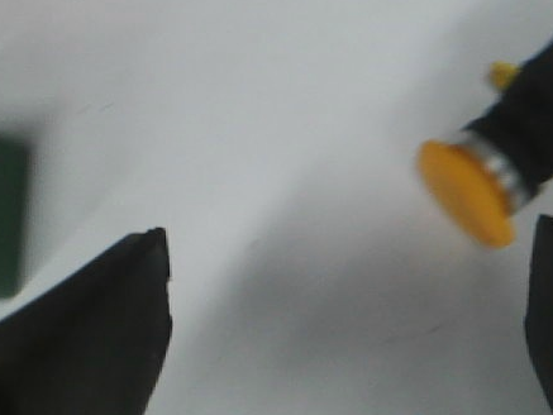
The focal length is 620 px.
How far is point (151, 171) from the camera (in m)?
0.214
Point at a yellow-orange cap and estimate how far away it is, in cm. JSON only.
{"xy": [462, 185], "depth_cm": 16.9}
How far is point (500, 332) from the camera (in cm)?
19.3
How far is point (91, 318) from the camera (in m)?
0.083
